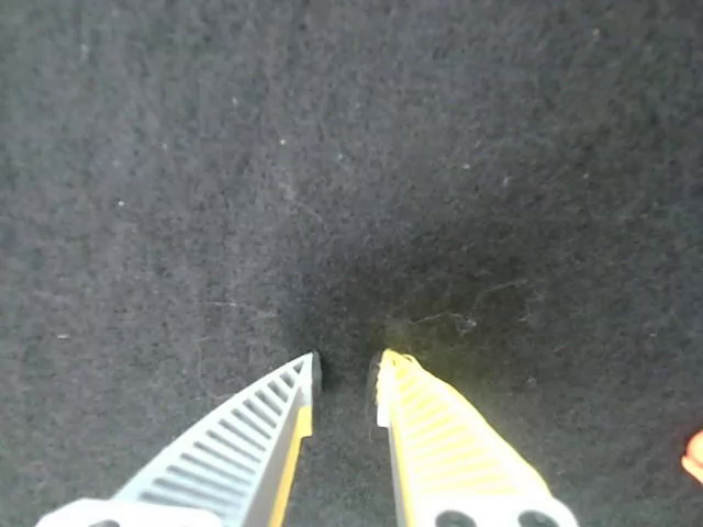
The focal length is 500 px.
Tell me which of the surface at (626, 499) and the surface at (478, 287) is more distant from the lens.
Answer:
surface at (626, 499)
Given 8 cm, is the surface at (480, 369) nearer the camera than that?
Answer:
no
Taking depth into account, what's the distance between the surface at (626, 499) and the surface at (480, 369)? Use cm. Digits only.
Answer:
7.4
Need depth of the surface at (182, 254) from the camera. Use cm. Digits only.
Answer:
12.7
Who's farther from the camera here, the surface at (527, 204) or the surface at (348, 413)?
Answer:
surface at (348, 413)
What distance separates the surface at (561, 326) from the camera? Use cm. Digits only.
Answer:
13.0
